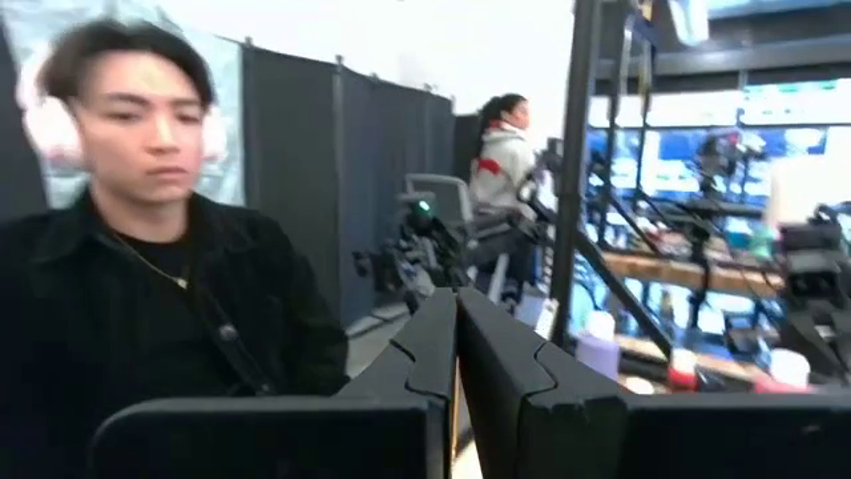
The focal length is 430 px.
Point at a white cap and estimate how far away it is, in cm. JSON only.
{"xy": [790, 365], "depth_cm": 44.0}
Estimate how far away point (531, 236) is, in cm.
101.7
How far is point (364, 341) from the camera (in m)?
2.892
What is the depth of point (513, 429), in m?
0.066
